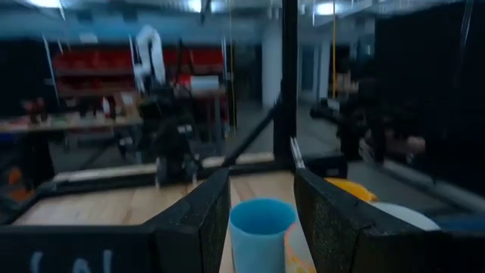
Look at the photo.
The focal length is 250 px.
Judging by the wrist camera, the tool tip reaches alignment with the blue mug located at column 261, row 228 by moving down.
Moving straight along its axis, the tool tip reaches the level of the blue mug located at column 261, row 228 after 18 cm.
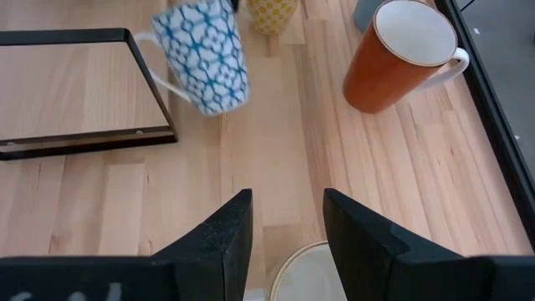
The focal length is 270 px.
Judging by the wrist camera, the tool tip reaches alignment with the yellow patterned mug located at column 272, row 12 by moving up.
Moving straight along its axis, the tool tip reaches the level of the yellow patterned mug located at column 272, row 12 after 31 cm.
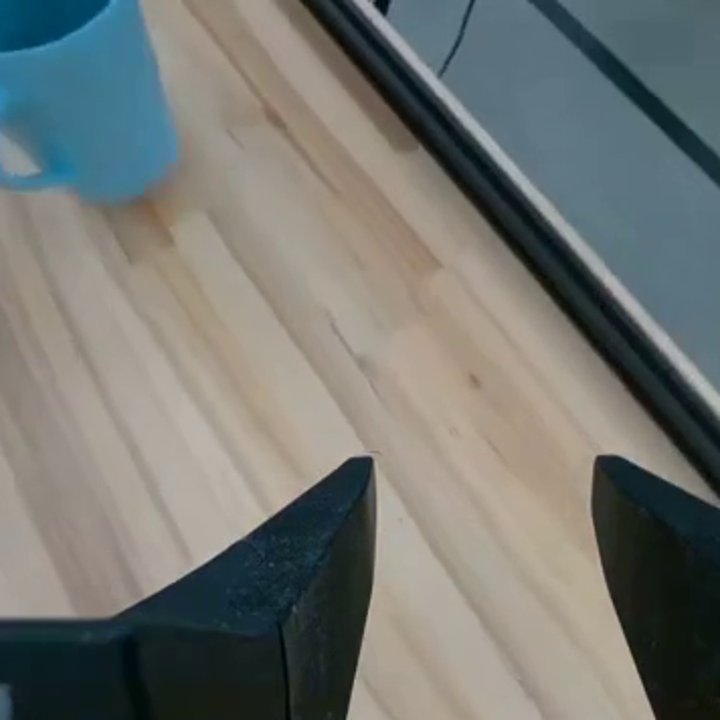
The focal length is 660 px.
Judging by the wrist camera, the tool tip reaches alignment with the mug located at column 53, row 92 by moving up.
Moving straight along its axis, the tool tip reaches the level of the mug located at column 53, row 92 after 19 cm.
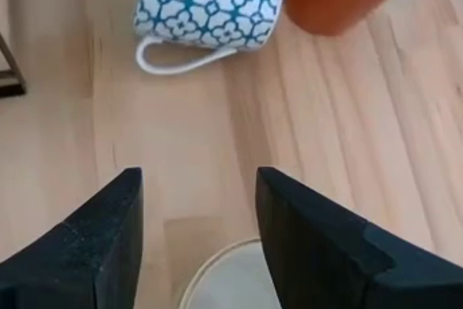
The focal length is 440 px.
Judging by the wrist camera, the tool tip reaches alignment with the pale mug located at column 227, row 294 by moving down.
Moving straight along its axis, the tool tip reaches the level of the pale mug located at column 227, row 294 after 15 cm.
